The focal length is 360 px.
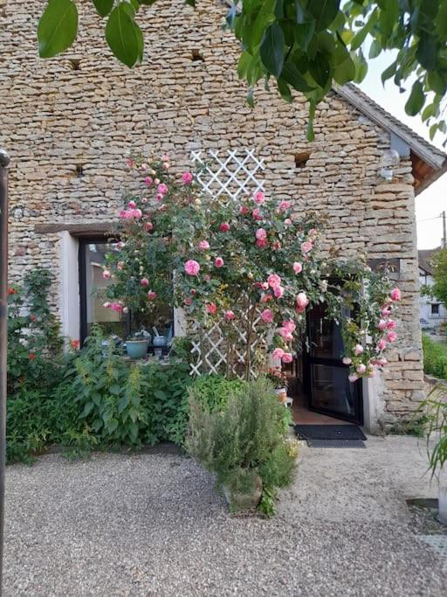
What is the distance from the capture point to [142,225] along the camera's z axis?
12.4ft

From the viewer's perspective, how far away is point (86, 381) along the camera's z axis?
12.0ft

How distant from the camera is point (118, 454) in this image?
145 inches

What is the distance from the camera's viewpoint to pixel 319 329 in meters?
5.07

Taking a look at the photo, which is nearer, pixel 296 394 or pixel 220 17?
pixel 220 17

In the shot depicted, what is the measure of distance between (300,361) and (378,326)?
2833 millimetres

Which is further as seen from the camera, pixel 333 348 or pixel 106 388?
pixel 333 348

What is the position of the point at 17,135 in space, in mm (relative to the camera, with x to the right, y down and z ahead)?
(-2773, -2192, 4789)

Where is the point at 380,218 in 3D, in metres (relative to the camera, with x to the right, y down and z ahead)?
(1.92, -0.98, 4.37)

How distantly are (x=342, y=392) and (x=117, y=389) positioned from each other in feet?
9.81

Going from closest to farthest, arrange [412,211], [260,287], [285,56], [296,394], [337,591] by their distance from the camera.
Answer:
[285,56], [337,591], [260,287], [412,211], [296,394]

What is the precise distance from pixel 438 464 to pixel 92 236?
182 inches

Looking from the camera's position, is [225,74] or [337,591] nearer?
[337,591]

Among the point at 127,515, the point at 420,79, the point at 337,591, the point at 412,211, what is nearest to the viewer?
the point at 420,79

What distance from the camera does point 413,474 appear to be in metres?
3.12

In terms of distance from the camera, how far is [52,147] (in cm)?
473

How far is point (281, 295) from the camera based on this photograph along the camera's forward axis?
10.6 feet

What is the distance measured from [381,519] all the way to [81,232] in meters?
4.35

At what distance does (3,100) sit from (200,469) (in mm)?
5274

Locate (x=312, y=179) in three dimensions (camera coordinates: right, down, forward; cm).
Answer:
(112, -150, 449)

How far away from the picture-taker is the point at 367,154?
14.5ft

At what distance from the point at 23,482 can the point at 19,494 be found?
218 mm

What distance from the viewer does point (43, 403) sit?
12.8 feet
